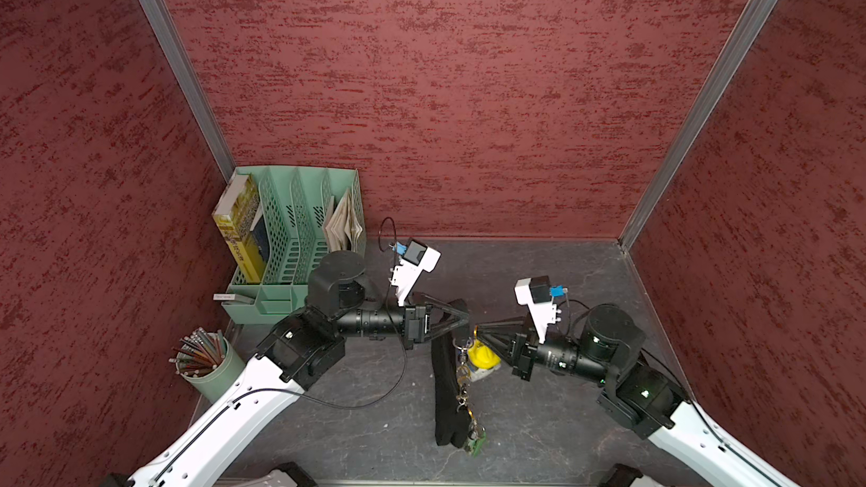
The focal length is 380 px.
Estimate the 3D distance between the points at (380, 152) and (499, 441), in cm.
77.4
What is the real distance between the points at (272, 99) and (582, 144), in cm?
78.9
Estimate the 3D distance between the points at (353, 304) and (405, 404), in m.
0.483
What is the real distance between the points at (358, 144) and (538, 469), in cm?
88.6
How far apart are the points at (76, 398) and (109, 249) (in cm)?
25.1
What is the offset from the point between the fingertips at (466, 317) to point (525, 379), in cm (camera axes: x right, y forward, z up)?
8.5, -1.0, -8.9
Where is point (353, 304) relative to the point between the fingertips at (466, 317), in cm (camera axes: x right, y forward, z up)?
-15.4, -7.7, 2.5
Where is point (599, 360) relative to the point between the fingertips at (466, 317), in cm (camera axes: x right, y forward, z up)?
17.2, -5.7, -5.1
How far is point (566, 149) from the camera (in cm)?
101.7
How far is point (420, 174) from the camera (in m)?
1.082
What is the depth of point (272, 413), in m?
0.454
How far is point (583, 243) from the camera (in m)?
1.225
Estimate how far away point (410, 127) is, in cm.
96.6
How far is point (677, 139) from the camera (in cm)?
97.7
